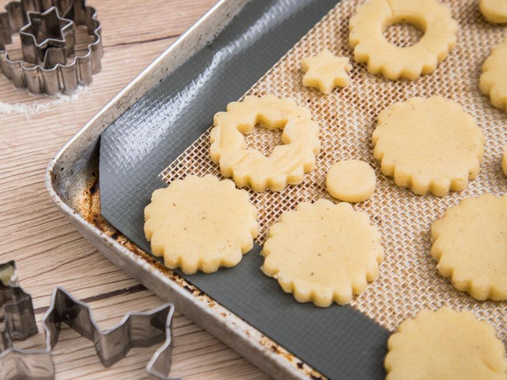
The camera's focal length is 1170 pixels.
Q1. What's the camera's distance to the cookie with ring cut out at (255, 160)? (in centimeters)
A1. 49.3

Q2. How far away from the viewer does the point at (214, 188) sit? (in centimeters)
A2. 48.6

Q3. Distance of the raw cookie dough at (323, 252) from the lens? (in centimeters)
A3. 46.7

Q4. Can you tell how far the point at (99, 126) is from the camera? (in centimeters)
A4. 49.9

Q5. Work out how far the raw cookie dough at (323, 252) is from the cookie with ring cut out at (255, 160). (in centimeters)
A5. 5.1

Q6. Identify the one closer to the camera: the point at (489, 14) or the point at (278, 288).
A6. point at (278, 288)

